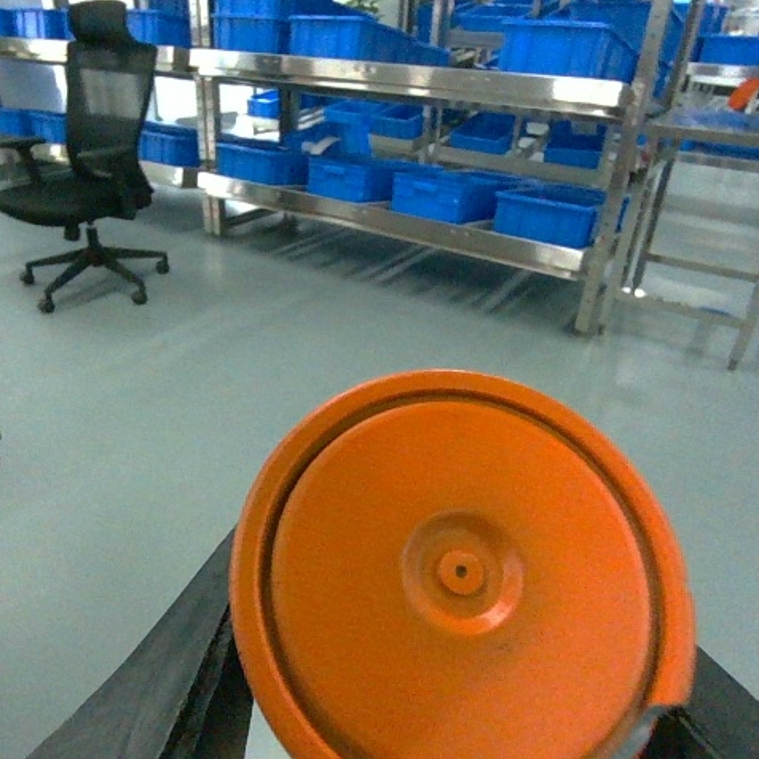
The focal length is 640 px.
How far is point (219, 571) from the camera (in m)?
0.07
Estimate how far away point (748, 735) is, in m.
0.06
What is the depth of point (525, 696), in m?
0.06
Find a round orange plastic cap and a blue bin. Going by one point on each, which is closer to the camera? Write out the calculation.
Round orange plastic cap: at (460, 587), depth ≈ 6.6 cm
Blue bin: at (558, 48), depth ≈ 201.0 cm
Depths: 6.6 < 201.0
Closer to the camera: round orange plastic cap
